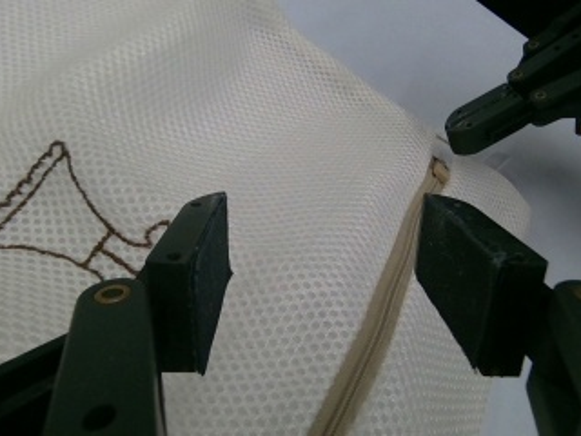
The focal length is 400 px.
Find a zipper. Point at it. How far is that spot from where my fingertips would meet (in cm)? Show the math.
Where the fingertips would meet: pixel (320, 225), depth ≈ 11.2 cm
Zipper: pixel (353, 384), depth ≈ 16.1 cm
Ahead = object depth − fingertip depth = 16.1 − 11.2 = 4.9 cm
Right of the fingertips ≈ 1.8 cm
Down from the fingertips ≈ 6.6 cm
Total distance = √(ahead² + right² + down²) = √(4.9² + 1.8² + 6.6²) = 8.4 cm
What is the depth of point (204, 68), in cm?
22.4
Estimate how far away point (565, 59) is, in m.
0.21
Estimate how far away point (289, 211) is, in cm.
20.3
